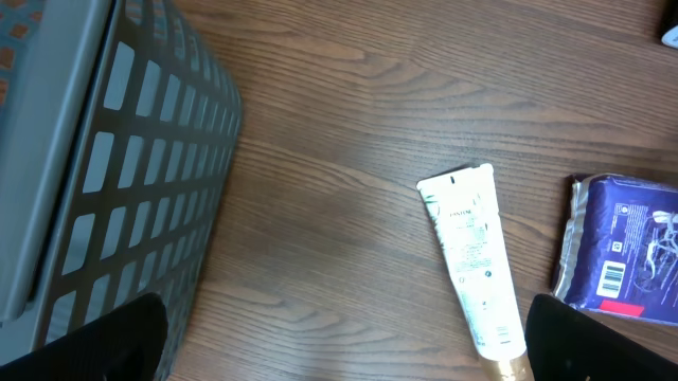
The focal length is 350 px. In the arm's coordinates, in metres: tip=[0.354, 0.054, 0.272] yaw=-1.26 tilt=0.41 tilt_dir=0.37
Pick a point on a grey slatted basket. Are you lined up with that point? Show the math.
Grey slatted basket: pixel (138, 159)
Spot straight below the gripper: (347, 211)
Gap right in the image ≈ -0.103 m
Gap up in the image ≈ 0.046 m
Image right, in the arm's axes = (cos(yaw), sin(yaw)) = (cos(-1.26), sin(-1.26)) = (0.306, -0.952)
Image up, in the arm's axes = (-sin(yaw), cos(yaw)) = (0.952, 0.306)
Move = gap right · image right + gap up · image up = -0.103 · (0.306, -0.952) + 0.046 · (0.952, 0.306) = (0.012, 0.112) m
Target = tip + move = (0.354, 0.054) + (0.012, 0.112) = (0.366, 0.166) m
Length of the move = √(0.012² + 0.112²) = 0.113 m
Lined up (within 0.02 m)? 0.113 ≥ 0.02, so no
